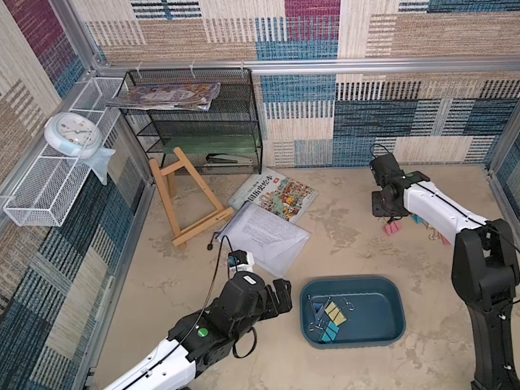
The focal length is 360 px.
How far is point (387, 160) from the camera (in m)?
0.833
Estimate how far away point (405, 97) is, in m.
1.061
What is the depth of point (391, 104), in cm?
108.3
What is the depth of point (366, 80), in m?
1.020
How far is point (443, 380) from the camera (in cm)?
81.4
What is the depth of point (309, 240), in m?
1.040
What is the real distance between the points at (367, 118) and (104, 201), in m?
0.804
